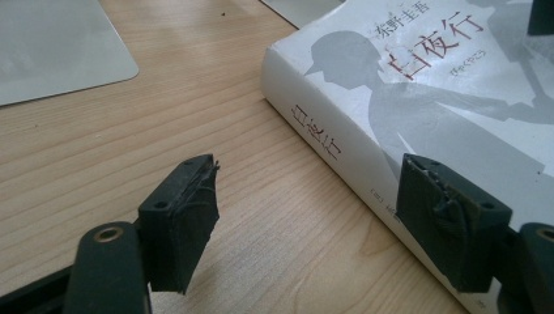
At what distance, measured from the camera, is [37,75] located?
16.7cm

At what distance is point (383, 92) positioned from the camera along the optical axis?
0.467 feet

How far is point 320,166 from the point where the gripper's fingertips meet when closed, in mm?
52

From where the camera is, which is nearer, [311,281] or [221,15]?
[311,281]

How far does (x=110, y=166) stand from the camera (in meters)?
0.140

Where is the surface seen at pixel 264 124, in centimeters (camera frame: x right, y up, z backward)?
(-0.7, 1.9, -17.5)

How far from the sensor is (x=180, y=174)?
0.079 meters

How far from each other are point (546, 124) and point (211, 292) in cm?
16.5

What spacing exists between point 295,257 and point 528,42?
0.161m

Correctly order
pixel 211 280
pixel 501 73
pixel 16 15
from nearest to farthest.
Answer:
pixel 211 280
pixel 501 73
pixel 16 15

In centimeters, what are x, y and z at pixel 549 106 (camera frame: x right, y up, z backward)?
(12.8, 2.3, -13.2)

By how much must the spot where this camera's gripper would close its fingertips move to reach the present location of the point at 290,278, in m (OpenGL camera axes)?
(-0.004, -0.046, -0.009)

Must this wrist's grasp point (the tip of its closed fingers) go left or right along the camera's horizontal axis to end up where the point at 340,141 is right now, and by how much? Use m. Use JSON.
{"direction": "right", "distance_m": 0.021}

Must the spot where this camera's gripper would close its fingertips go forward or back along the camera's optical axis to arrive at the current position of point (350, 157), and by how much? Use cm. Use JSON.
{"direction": "forward", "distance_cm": 2.6}

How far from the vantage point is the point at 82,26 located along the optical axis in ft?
0.669

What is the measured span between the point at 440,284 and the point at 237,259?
0.313 feet

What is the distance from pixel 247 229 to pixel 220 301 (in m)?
0.032

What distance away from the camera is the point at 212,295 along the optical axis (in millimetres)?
113

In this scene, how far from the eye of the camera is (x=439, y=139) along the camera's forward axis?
0.425 feet

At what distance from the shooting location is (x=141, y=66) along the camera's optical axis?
0.623 ft

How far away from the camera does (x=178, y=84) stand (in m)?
0.185

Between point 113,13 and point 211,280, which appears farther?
point 113,13

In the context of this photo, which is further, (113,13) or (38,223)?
(113,13)

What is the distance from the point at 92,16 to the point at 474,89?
261 mm

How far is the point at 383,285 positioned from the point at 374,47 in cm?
12.1

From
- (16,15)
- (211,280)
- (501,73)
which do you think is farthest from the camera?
(16,15)

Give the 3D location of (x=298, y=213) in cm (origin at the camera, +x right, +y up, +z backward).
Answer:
(1.1, -2.9, -14.1)
